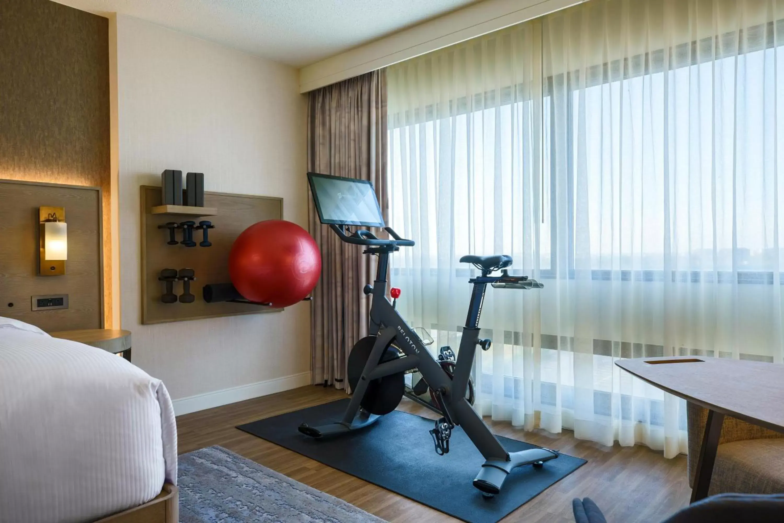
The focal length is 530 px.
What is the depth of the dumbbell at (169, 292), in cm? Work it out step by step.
Edges: (167, 268), (167, 303)
True size ≈ 23.4 cm
Size in pixels = 303 - 268 = 35 px
Depth = focal length · true size / size in pixels = 530 · 23.4 / 35 = 354.3 cm
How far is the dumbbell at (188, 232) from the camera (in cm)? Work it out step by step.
Edges: (186, 221), (188, 247)
True size ≈ 17.5 cm
Size in pixels = √((188 - 186)² + (247 - 221)²) = 26 px
Depth = focal length · true size / size in pixels = 530 · 17.5 / 26 = 356.7 cm
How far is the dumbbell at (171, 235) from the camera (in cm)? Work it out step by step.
Edges: (169, 221), (169, 245)
True size ≈ 15.7 cm
Size in pixels = 245 - 221 = 24 px
Depth = focal length · true size / size in pixels = 530 · 15.7 / 24 = 346.7 cm
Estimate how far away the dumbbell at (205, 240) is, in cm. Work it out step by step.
Edges: (205, 220), (205, 247)
True size ≈ 18.1 cm
Size in pixels = 247 - 220 = 27 px
Depth = focal length · true size / size in pixels = 530 · 18.1 / 27 = 355.3 cm
